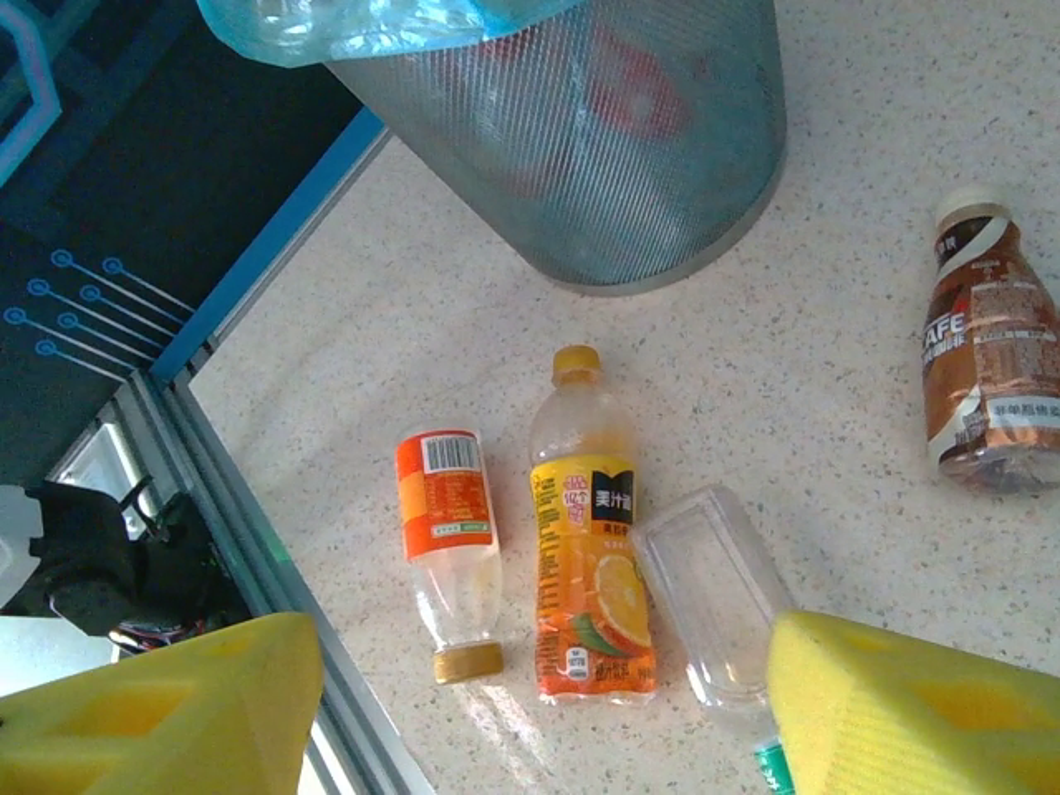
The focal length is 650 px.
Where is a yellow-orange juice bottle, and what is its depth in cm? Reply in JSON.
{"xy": [593, 641], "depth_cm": 31.3}
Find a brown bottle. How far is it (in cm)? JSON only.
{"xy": [991, 330], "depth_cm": 28.8}
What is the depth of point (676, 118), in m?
0.334
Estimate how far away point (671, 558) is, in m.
0.313
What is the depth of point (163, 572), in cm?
49.1
